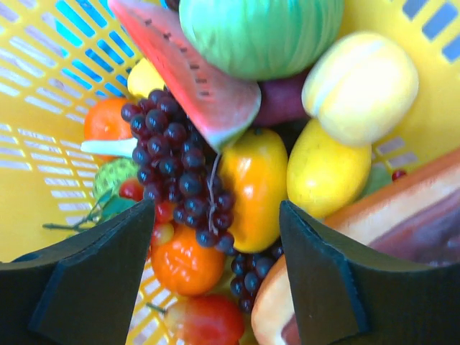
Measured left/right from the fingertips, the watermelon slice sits 2 mm to the right.
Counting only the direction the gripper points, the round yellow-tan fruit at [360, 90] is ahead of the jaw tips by 55 mm.
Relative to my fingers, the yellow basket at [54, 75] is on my left.
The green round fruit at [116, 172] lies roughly 171 mm from the fingertips.
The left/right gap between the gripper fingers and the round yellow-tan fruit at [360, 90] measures 81 mm to the right.
